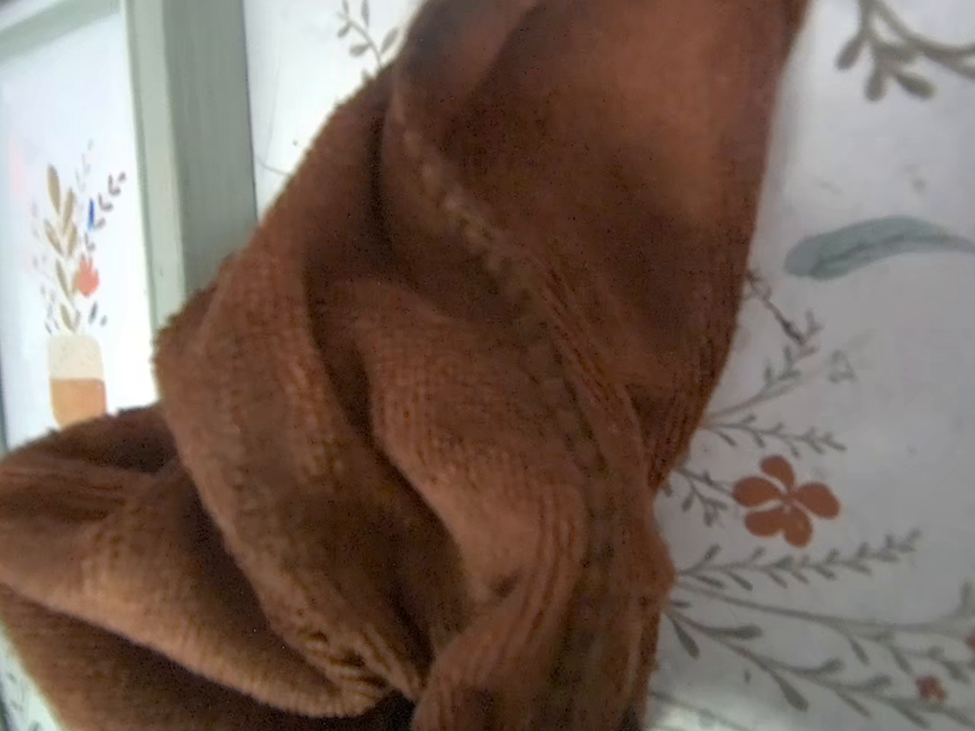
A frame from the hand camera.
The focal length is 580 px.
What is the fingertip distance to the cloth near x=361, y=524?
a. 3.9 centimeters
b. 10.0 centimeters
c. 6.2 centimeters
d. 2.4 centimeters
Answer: a
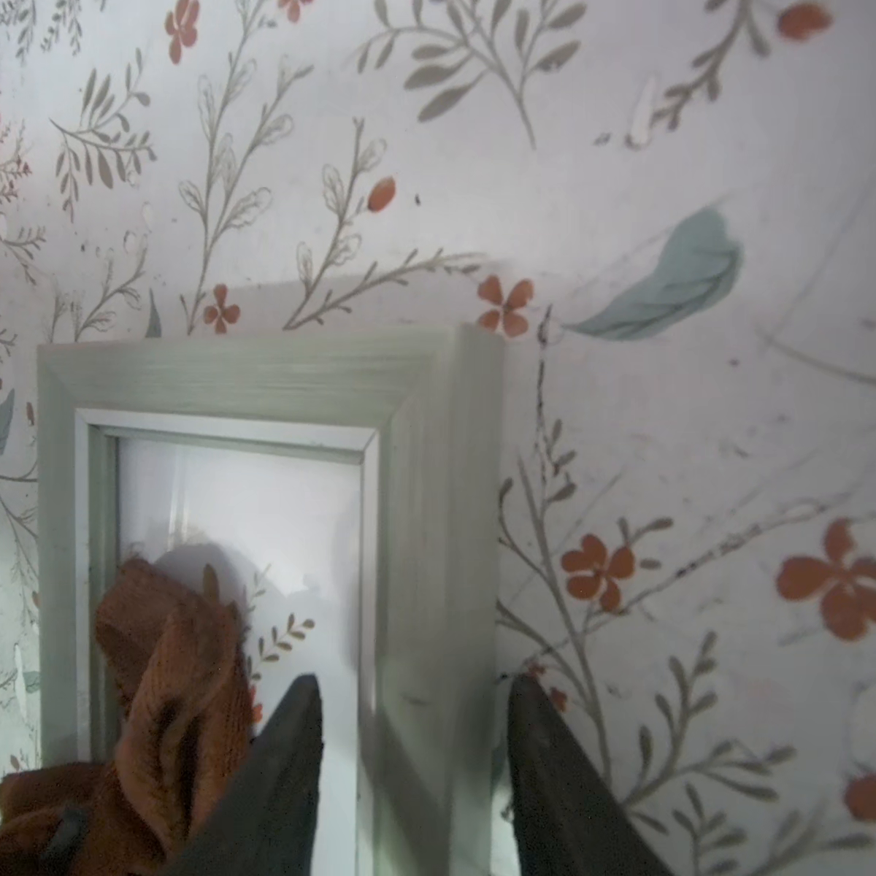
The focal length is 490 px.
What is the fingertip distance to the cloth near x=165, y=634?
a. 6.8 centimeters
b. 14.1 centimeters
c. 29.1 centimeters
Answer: a
